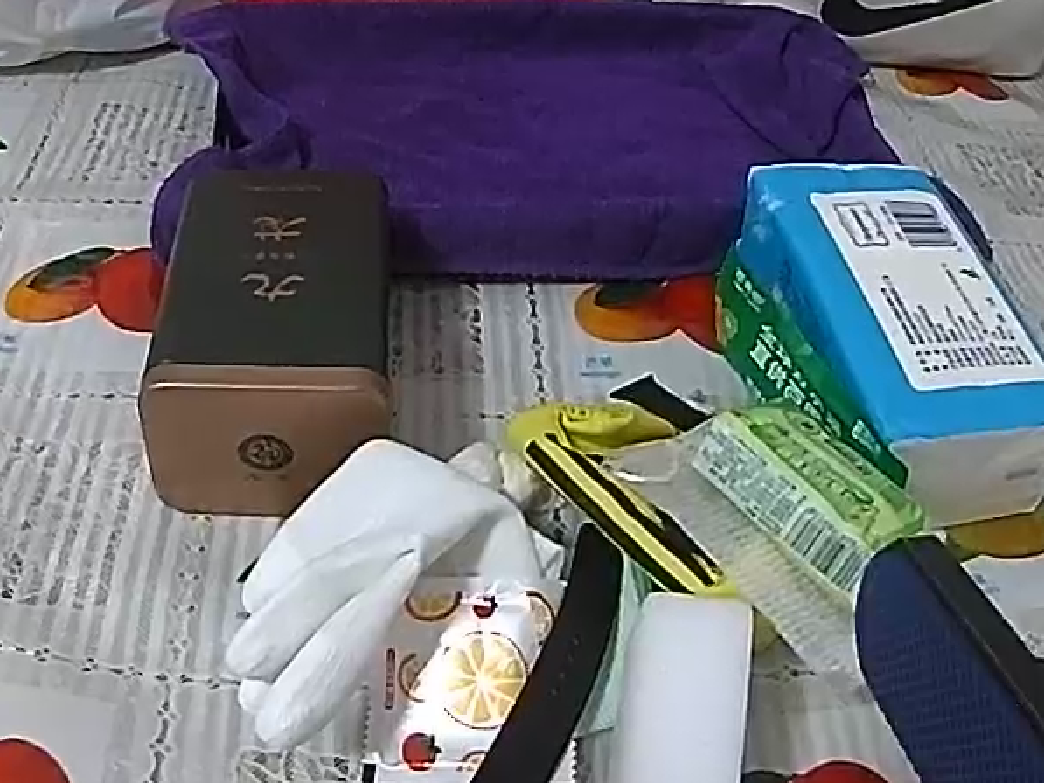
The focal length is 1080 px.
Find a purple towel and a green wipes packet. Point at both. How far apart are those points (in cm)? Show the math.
Purple towel: at (535, 135), depth ≈ 55.8 cm
Green wipes packet: at (807, 485), depth ≈ 29.6 cm
Difference across the image ≈ 13.6 cm
Depth difference = 55.8 − 29.6 = 26.2 cm
Total distance = √(difference across the image² + depth difference²) = √(13.6² + 26.2²) = 29.5 cm
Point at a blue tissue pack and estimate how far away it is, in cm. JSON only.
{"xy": [903, 318], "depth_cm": 36.5}
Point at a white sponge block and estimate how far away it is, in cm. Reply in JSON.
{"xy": [675, 747], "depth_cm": 24.7}
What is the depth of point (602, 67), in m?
0.614
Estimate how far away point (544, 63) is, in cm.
61.6
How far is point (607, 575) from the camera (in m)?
0.311
